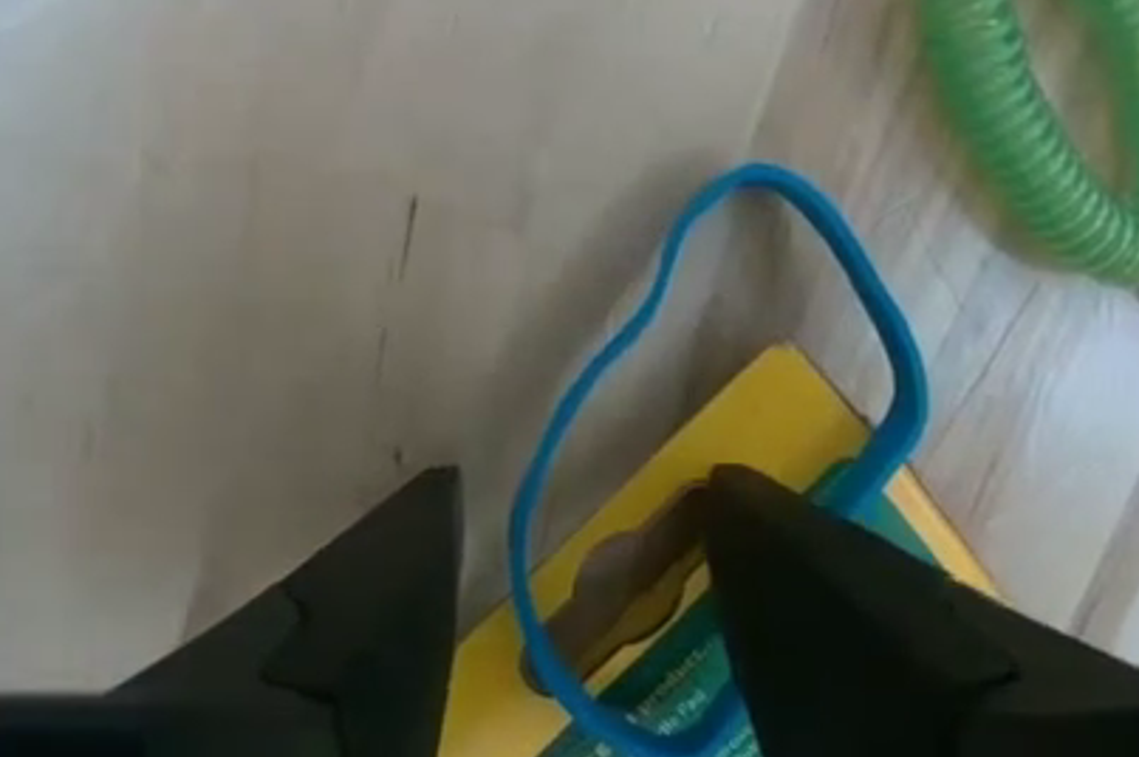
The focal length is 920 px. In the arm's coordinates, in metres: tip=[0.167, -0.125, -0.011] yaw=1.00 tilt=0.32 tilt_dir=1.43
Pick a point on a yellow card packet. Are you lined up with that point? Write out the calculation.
Yellow card packet: pixel (798, 408)
Where the gripper would land: (593, 506)
Error right in the picture ≈ 0.022 m
Error up in the picture ≈ 0.013 m
Picture right, in the arm's axes = (cos(yaw), sin(yaw)) = (cos(1.00), sin(1.00)) = (0.540, 0.841)
Picture up, in the arm's axes = (-sin(yaw), cos(yaw)) = (-0.841, 0.540)
Move = error right * picture right + error up * picture up = 0.022 * (0.540, 0.841) + 0.013 * (-0.841, 0.540) = (0.001, 0.026) m
New position = tip + move = (0.167, -0.125) + (0.001, 0.026) = (0.168, -0.099) m
Length of the move = sqrt(0.001^2 + 0.026^2) = 0.026 m
Lined up (within 0.02 m)? 0.026 >= 0.02, so no
